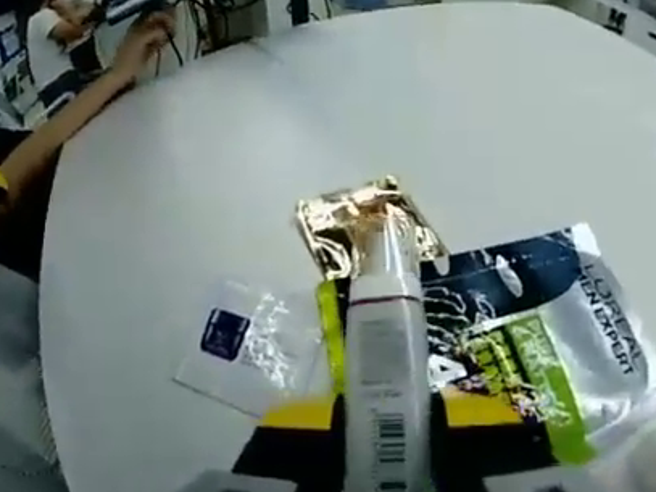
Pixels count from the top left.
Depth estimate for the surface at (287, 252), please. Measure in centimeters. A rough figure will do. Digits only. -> 18
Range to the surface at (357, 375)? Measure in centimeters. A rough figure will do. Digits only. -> 11
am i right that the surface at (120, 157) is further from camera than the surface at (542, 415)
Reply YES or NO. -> YES
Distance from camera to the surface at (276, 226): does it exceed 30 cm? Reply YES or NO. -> NO
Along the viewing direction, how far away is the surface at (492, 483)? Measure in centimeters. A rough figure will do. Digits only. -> 5
